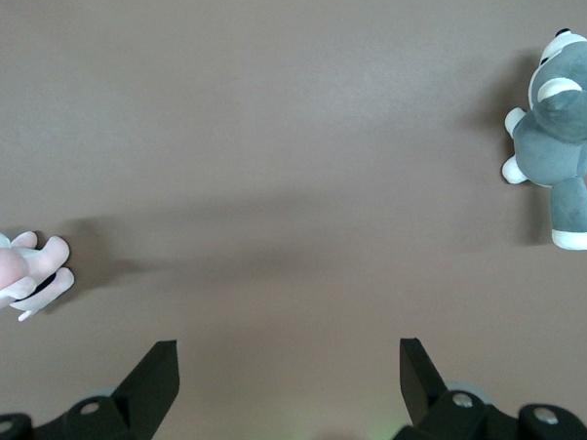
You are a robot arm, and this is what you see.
Input: The toy at (577,83), relative to the gripper: left side or right side? Tell me briefly.
Output: Right!
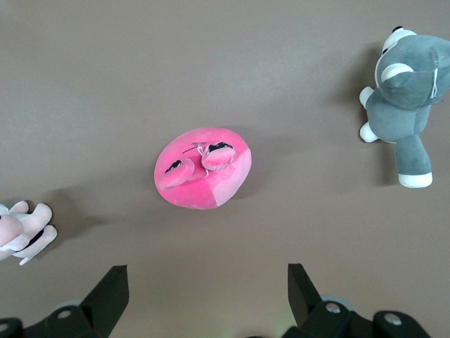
Input: The pink toy at (202,168), relative to the gripper: left side or right side? Tell me briefly.
Output: Left!
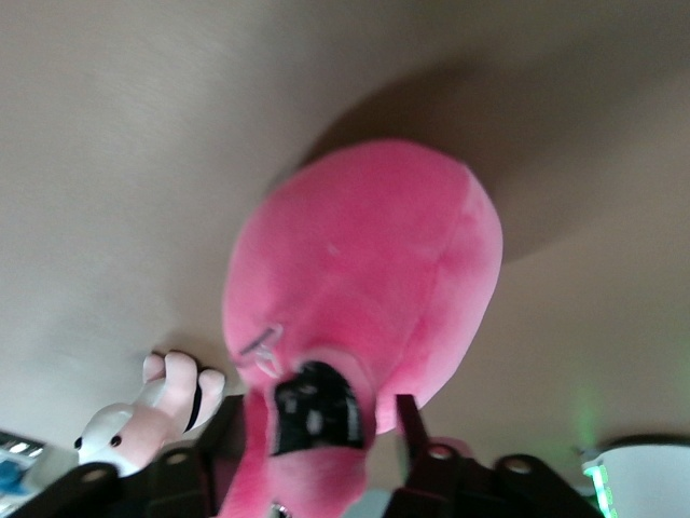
Input: The pink toy at (364,264), relative to the gripper: left side or right side? Tell me briefly.
Output: Right!
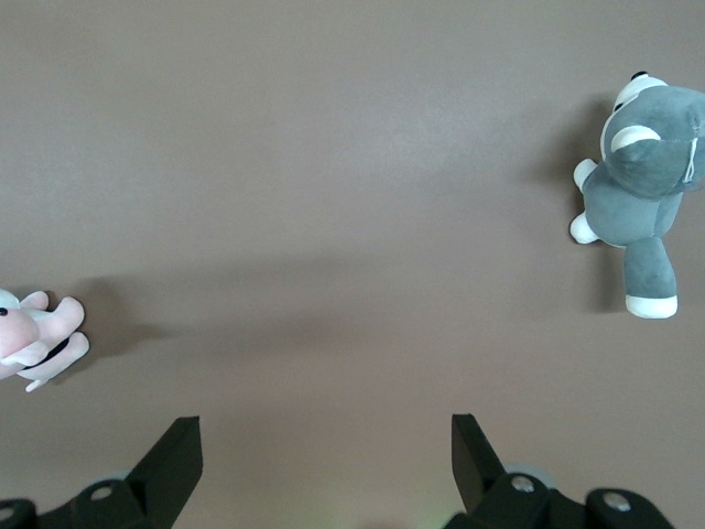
Input: The toy at (652,162), relative to the gripper: left side or right side? Tell me briefly.
Output: Right!
